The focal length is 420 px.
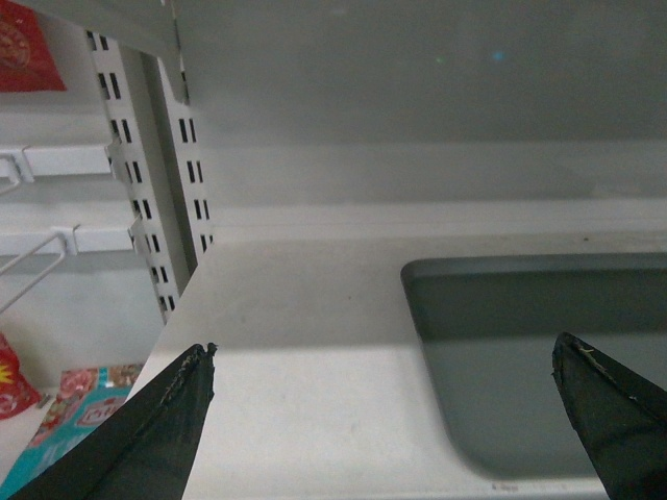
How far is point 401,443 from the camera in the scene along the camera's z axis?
0.283 m

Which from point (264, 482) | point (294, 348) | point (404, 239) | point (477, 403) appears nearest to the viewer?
point (264, 482)

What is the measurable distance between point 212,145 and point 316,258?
17.9 centimetres

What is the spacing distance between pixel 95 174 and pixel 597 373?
21.50 inches

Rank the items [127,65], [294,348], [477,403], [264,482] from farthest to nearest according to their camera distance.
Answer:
[127,65] > [294,348] > [477,403] > [264,482]

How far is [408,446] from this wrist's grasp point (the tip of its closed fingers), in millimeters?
211

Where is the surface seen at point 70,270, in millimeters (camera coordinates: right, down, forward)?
(-359, 16, 556)

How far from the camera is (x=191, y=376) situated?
0.087 meters

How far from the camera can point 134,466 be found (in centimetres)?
6.9

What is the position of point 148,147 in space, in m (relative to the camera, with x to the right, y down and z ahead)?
(-0.228, -0.133, 0.499)

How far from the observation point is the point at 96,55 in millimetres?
439

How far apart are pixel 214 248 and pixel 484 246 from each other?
13.40 inches

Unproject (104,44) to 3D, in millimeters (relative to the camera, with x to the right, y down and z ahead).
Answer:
(-246, -225, 438)

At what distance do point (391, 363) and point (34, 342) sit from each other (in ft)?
1.808

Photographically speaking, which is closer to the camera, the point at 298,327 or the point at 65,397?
the point at 298,327

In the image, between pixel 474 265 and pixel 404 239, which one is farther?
pixel 404 239

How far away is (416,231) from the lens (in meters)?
0.546

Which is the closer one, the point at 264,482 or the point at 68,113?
the point at 264,482

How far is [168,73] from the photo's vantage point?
0.427 metres

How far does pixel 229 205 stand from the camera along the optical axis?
20.68 inches

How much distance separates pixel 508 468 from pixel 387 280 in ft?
0.772

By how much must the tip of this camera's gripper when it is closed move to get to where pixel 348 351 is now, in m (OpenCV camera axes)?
(-0.002, 0.058, 0.264)

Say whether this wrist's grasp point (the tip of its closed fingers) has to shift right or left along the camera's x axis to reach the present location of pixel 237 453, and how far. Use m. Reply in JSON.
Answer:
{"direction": "left", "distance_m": 0.078}

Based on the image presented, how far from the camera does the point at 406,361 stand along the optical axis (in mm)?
351

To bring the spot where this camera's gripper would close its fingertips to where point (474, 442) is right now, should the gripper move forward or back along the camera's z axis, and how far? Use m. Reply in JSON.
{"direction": "forward", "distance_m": 0.175}

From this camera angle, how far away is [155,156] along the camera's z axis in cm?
51.0

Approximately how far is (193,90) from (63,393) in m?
0.482
